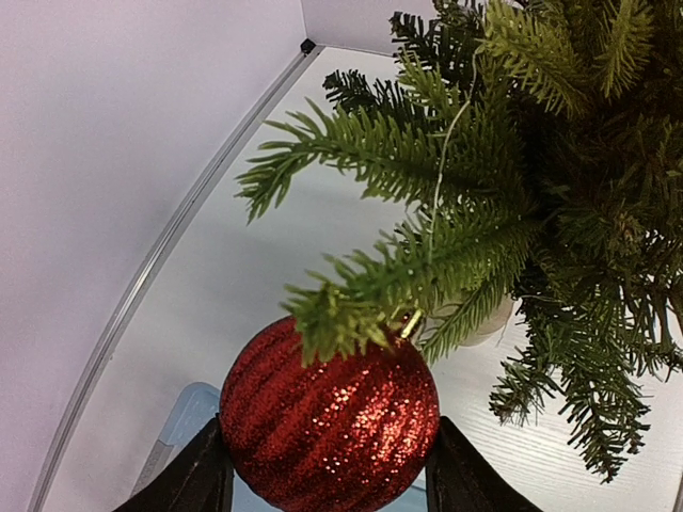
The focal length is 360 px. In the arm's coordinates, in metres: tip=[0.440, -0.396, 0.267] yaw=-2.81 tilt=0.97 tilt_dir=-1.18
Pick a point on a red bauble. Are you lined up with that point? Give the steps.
Red bauble: at (335, 436)
Spot straight below the gripper: (330, 437)
Error right in the picture ~ 0.004 m
Error up in the picture ~ 0.000 m
Picture right, in the arm's axes = (cos(yaw), sin(yaw)) = (cos(-2.81), sin(-2.81)) = (-0.946, -0.326)
Picture up, in the arm's axes = (-sin(yaw), cos(yaw)) = (0.326, -0.946)
Move = error right * picture right + error up * picture up = 0.004 * (-0.946, -0.326) + 0.000 * (0.326, -0.946) = (-0.004, -0.001) m
New position = tip + move = (0.440, -0.396) + (-0.004, -0.001) = (0.436, -0.397) m
Length of the move = sqrt((-0.004)**2 + (-0.001)**2) = 0.004 m
Lined up (within 0.02 m)? 0.004 < 0.02, so yes
